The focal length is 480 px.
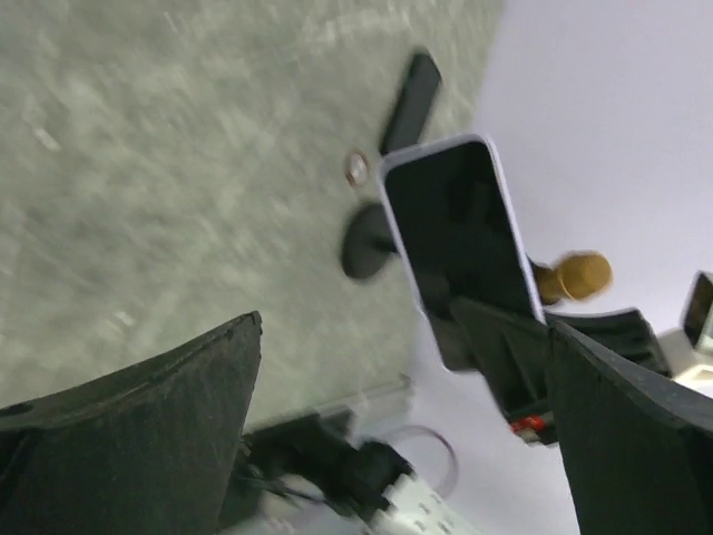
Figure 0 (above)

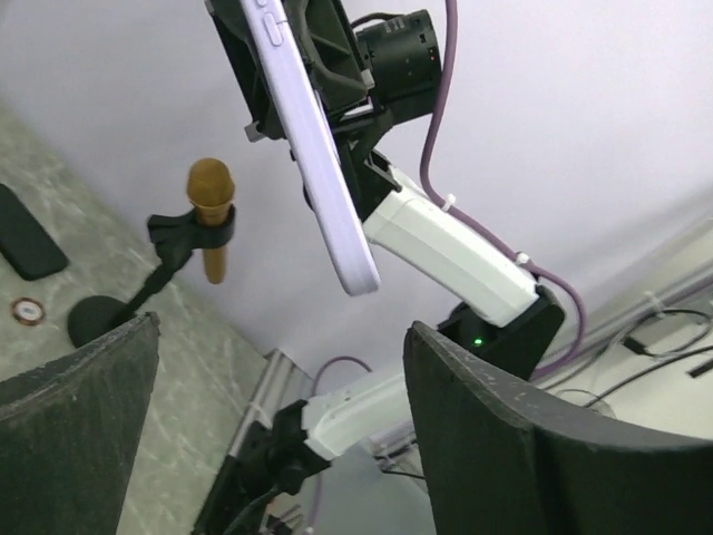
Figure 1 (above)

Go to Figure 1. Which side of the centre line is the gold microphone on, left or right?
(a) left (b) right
a
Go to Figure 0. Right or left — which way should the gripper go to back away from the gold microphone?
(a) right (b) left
b
